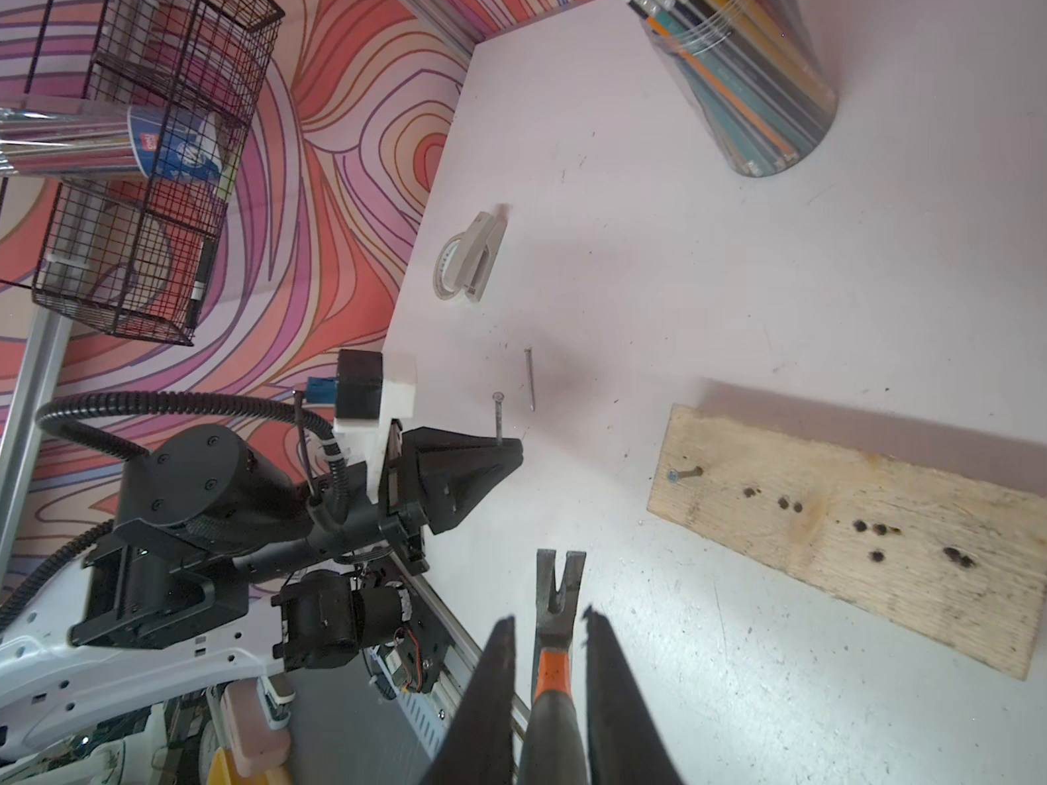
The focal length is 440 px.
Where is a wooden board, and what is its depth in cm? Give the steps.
Pixel: (932, 546)
Edge pixels: (835, 596), (871, 454)
Span in pixels = √((871 − 835)² + (596 − 454)²) = 146 px
Physical span ≈ 7.8 cm
Distance from the camera = focal length × physical span / span in pixels = 440 × 7.8 / 146 = 23.5 cm
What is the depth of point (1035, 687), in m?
0.223
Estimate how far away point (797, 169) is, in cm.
34.7
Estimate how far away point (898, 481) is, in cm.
24.2
